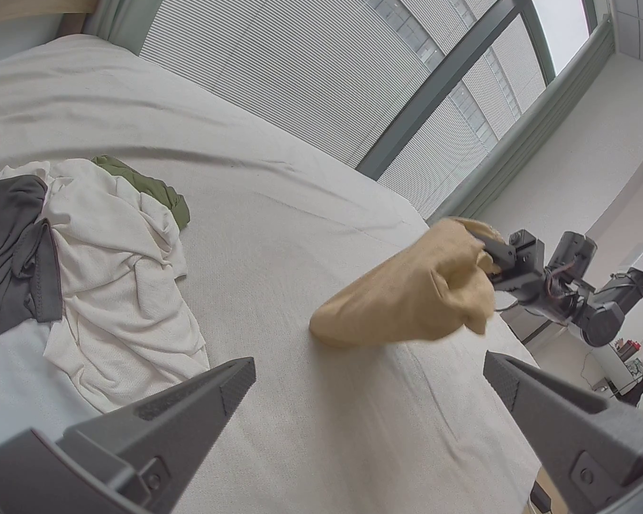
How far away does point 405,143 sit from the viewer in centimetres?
129.0

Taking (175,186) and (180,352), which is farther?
(175,186)

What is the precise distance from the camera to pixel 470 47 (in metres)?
0.928

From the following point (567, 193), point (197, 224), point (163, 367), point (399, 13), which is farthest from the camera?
point (567, 193)

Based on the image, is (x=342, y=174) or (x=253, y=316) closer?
(x=253, y=316)

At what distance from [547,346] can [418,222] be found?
6.541 feet

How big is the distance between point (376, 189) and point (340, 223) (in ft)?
2.295

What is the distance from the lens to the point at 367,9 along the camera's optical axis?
812mm

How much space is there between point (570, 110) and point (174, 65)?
9.130ft

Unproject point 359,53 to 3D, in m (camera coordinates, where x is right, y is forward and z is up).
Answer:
(0.155, 0.972, 1.011)

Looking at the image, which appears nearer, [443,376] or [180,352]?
[180,352]

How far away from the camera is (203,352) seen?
237 mm

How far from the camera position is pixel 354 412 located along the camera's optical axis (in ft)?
0.936

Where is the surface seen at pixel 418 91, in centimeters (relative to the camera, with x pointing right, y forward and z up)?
(54.8, 118.4, 98.7)

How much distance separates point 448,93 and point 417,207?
834mm

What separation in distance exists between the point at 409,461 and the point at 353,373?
0.144 meters

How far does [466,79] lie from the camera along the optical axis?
106.7cm

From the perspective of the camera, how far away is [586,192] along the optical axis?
113.8 centimetres

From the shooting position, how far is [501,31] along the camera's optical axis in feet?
2.679

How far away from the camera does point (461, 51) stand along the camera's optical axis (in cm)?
97.1

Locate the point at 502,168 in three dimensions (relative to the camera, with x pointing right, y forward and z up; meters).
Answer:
(1.378, 1.497, 0.679)

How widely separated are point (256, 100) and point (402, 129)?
816mm

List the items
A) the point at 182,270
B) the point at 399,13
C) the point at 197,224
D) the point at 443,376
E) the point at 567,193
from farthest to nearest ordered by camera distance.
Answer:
the point at 567,193 > the point at 399,13 > the point at 443,376 > the point at 197,224 > the point at 182,270
